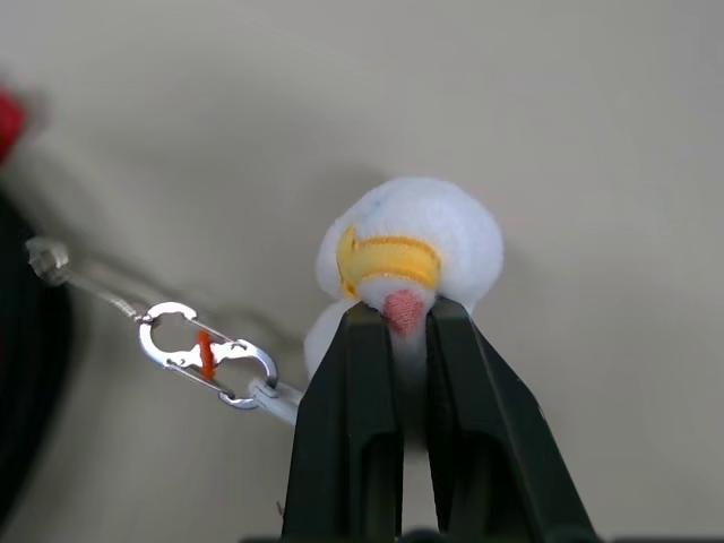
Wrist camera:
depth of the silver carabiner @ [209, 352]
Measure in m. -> Estimated at 0.124 metres.
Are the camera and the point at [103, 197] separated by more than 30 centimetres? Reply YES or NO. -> NO.
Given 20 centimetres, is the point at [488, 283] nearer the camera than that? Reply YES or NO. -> YES.
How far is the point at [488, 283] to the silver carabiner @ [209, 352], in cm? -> Straight line: 7.7 centimetres.
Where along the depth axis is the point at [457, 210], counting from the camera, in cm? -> Roughly 9.1 centimetres from the viewpoint.
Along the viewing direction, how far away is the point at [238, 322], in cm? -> Its depth is about 12.7 centimetres.
